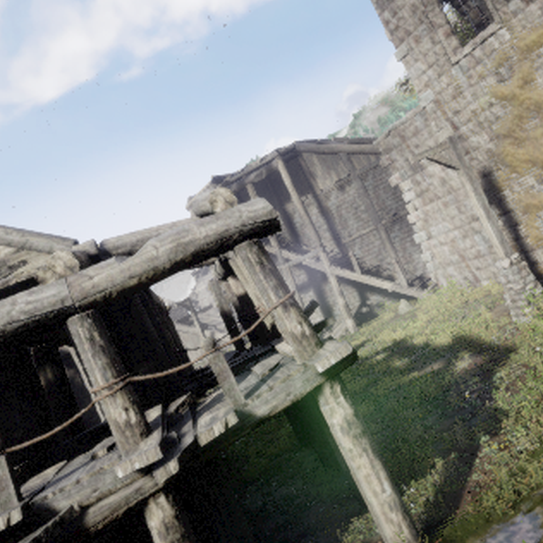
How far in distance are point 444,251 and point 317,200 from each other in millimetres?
10200

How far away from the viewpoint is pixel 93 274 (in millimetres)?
7525

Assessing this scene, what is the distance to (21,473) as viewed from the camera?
8.49 m

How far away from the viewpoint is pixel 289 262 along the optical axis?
28.9 metres

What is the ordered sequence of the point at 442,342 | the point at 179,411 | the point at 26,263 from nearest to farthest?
the point at 179,411
the point at 26,263
the point at 442,342

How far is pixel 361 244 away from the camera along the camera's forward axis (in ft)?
95.1

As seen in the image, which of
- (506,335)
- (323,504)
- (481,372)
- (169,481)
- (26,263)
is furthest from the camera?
(506,335)

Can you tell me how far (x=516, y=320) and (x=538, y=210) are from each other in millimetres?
3399

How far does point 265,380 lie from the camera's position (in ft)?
26.0

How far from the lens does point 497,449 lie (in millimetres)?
9335

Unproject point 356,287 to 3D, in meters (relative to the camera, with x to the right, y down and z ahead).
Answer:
(4.61, 0.69, 29.63)

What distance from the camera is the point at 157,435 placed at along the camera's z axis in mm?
7066

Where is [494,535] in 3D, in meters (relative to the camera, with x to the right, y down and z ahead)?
(2.54, 2.91, 6.70)

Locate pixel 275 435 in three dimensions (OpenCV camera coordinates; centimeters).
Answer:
(19, 445, 1648)

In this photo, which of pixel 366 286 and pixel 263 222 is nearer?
pixel 263 222

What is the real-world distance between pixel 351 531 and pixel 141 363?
4062 millimetres

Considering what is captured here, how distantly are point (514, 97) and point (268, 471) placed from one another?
11.1 m

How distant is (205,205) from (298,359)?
8.80 feet

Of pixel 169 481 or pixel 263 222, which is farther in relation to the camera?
pixel 263 222

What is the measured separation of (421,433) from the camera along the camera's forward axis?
1123cm

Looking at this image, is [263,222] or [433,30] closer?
[263,222]

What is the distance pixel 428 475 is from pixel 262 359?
327cm

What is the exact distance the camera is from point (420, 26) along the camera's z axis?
51.2 feet
